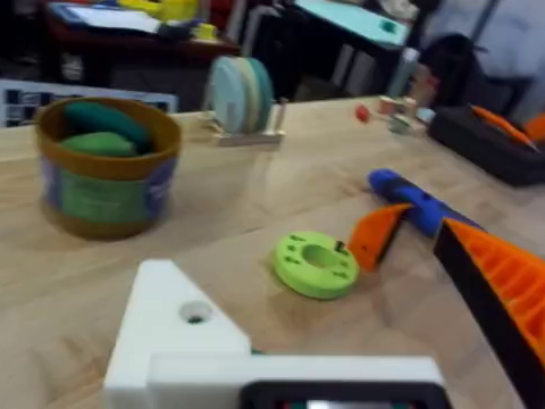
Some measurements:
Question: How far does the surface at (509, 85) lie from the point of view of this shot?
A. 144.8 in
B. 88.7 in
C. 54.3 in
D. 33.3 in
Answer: B

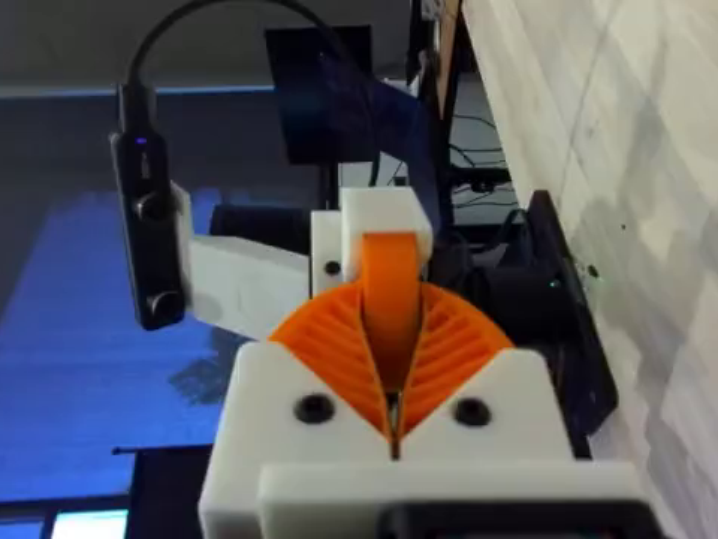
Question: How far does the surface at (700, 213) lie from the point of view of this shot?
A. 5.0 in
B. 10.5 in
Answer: B

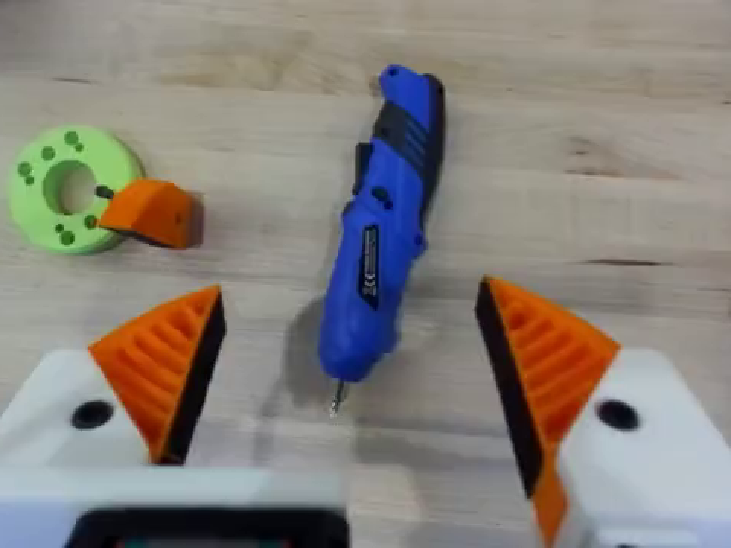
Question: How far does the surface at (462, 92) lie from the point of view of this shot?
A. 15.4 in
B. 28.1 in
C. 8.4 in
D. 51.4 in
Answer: A

